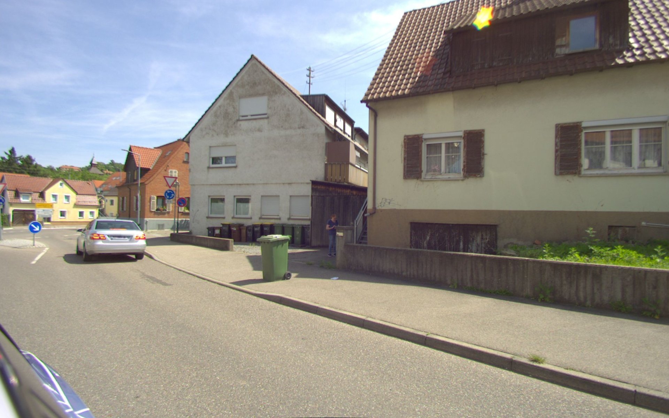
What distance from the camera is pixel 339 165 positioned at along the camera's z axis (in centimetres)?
1888

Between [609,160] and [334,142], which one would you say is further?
[334,142]

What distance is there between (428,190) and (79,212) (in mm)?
66668

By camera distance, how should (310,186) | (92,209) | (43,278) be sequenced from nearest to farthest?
(43,278)
(310,186)
(92,209)

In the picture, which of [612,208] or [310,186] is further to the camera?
[310,186]

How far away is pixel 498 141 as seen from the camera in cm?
975

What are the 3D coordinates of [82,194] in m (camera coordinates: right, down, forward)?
(-43.17, -2.18, 60.86)

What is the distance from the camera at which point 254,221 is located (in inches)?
805

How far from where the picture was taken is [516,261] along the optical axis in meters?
6.56

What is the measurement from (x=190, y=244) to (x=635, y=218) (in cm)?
1754

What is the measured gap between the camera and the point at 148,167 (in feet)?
124

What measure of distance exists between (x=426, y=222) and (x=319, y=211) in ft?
25.4

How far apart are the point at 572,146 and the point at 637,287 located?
492 centimetres

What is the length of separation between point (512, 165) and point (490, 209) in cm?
127

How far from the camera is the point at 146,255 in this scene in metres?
11.7

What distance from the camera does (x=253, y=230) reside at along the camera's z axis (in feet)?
65.0

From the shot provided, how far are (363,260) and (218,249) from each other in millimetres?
8742

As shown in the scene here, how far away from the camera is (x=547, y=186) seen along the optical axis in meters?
9.17

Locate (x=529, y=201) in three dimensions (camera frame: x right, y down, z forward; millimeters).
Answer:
(5378, -167, 9325)

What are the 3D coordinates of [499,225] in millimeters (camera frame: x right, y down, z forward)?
(4713, 488, 9640)

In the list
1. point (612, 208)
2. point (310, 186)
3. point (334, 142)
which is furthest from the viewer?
point (334, 142)

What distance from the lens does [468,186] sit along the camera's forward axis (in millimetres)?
10041
